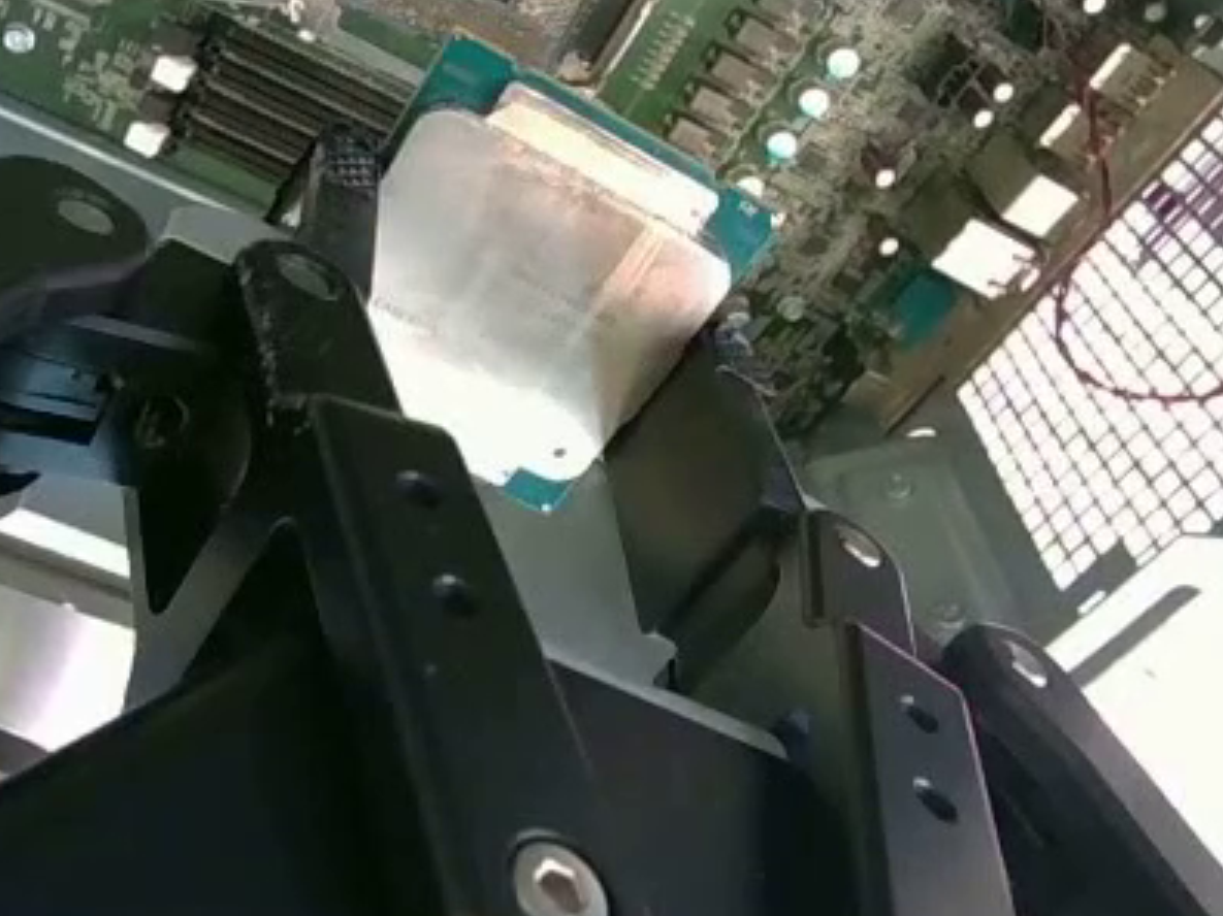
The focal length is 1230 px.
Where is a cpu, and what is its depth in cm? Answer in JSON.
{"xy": [534, 252], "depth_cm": 14.5}
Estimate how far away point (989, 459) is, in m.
0.312
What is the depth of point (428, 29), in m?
0.313
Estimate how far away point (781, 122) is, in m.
0.327
